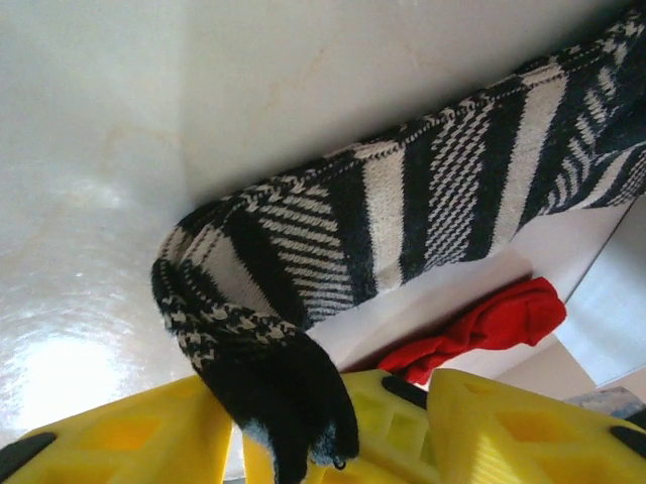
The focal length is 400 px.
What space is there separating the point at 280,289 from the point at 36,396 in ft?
0.270

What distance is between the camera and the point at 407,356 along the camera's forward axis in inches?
9.27

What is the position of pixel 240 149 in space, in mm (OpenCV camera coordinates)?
(-18, -19, 84)

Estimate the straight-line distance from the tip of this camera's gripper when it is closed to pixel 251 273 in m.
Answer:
0.035

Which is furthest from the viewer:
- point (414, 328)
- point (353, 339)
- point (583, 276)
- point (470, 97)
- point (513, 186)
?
point (583, 276)

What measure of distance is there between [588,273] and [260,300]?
0.322m

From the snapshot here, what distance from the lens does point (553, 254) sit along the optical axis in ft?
0.820

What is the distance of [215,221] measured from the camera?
8.8 centimetres

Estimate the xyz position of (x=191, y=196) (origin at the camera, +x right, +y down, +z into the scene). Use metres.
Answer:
(-0.029, -0.010, 0.088)

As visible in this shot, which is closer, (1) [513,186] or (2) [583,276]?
(1) [513,186]

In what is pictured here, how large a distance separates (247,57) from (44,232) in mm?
53

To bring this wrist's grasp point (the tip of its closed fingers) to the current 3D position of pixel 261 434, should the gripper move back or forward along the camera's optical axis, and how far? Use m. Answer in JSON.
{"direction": "back", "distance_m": 0.020}

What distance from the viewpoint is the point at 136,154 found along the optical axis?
7.5cm

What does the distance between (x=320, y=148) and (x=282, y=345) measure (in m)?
0.046

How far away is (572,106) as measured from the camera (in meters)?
0.109

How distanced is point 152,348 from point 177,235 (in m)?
0.058

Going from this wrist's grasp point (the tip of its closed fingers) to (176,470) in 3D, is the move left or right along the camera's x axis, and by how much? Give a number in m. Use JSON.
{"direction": "left", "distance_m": 0.025}

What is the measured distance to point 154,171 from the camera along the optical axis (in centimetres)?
7.9

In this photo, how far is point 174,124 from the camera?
0.073 meters

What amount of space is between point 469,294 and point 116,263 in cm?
20.0

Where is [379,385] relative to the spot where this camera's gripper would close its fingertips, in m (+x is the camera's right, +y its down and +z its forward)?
(0.017, 0.013, 0.037)

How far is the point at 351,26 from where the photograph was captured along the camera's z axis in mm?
74

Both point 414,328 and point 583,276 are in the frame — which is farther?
point 583,276

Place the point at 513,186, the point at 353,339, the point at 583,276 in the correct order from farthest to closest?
1. the point at 583,276
2. the point at 353,339
3. the point at 513,186

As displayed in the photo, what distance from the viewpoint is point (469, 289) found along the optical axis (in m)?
0.228

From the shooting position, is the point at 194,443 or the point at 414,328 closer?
the point at 194,443

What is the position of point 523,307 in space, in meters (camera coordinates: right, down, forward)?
(0.133, 0.044, 0.262)
